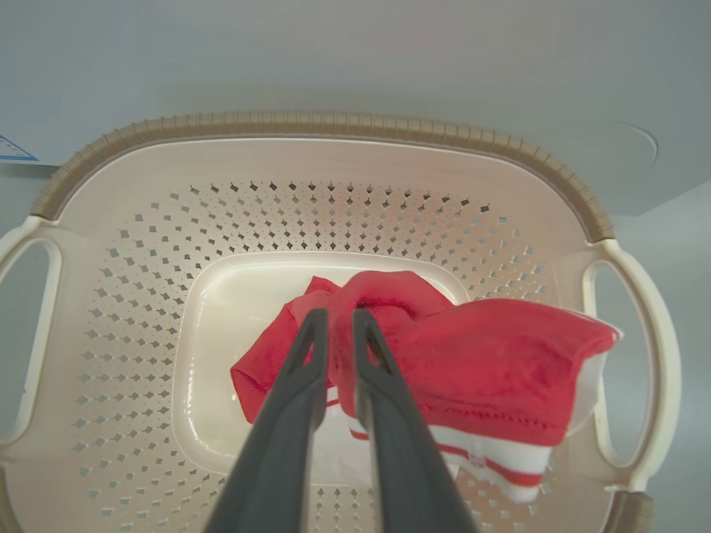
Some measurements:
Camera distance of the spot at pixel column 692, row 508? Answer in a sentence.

The distance from the camera to the spot at pixel column 692, row 508 is 36.5 cm.

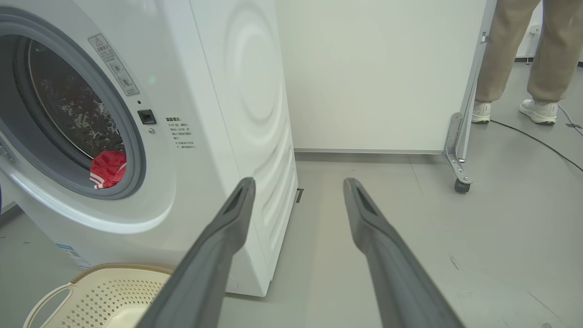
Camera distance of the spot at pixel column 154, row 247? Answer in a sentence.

The distance from the camera to the spot at pixel column 154, row 247 is 49.0 cm.

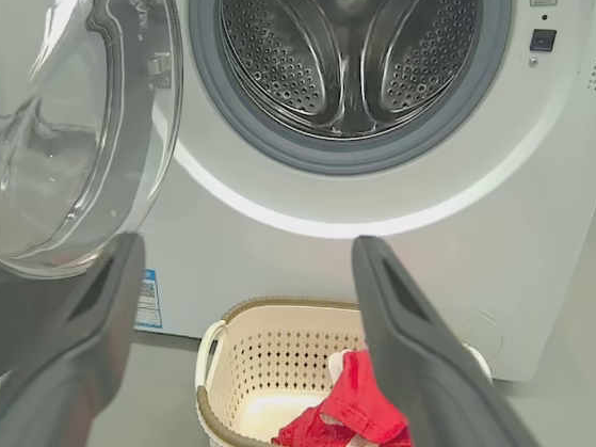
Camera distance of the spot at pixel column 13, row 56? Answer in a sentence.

The distance from the camera to the spot at pixel column 13, row 56 is 32.9 cm.

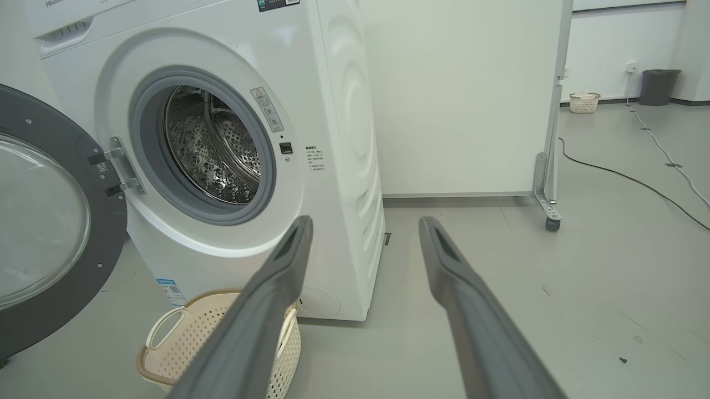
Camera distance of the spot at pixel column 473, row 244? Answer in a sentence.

The distance from the camera to the spot at pixel column 473, row 244 is 98.4 cm.

